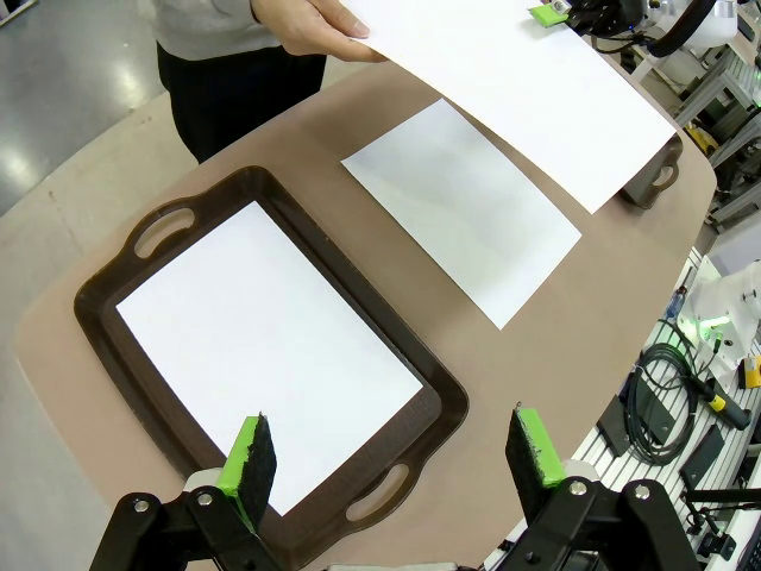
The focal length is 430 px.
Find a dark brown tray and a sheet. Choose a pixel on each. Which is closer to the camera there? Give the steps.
Dark brown tray: at (297, 535), depth ≈ 40.0 cm
Sheet: at (447, 184), depth ≈ 56.5 cm
Compare the depths: 40.0 < 56.5
Closer: dark brown tray
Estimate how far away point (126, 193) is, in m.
1.365
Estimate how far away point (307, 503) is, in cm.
41.3
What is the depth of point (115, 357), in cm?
41.4
